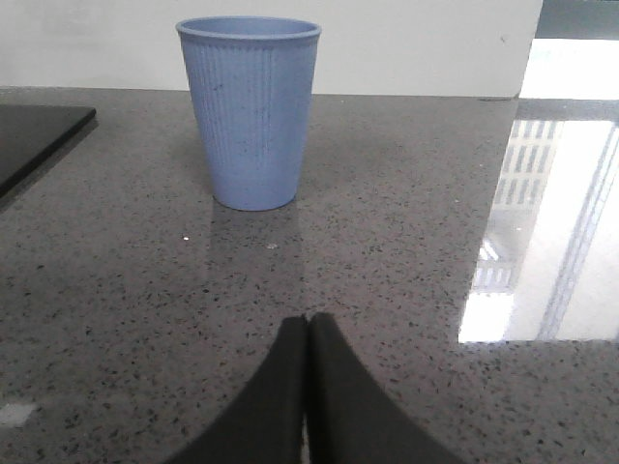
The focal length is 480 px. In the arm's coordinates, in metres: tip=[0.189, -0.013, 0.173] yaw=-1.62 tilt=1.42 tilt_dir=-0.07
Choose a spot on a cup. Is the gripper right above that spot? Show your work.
Cup: pixel (250, 111)
Spot straight below the gripper: below the picture
Offset right in the picture ≈ -0.035 m
Offset up in the picture ≈ 0.173 m
Picture right, in the arm's axes = (cos(yaw), sin(yaw)) = (cos(-1.62), sin(-1.62)) = (-0.049, -0.999)
Picture up, in the arm's axes = (-sin(yaw), cos(yaw)) = (0.999, -0.049)
Move = offset right · picture right + offset up · picture up = -0.035 · (-0.049, -0.999) + 0.173 · (0.999, -0.049) = (0.175, 0.026) m
New position = tip + move = (0.189, -0.013) + (0.175, 0.026) = (0.364, 0.013) m
Distance to move = √(0.175² + 0.026²) = 0.177 m
Lined up (within 0.02 m)? 0.177 ≥ 0.02, so no
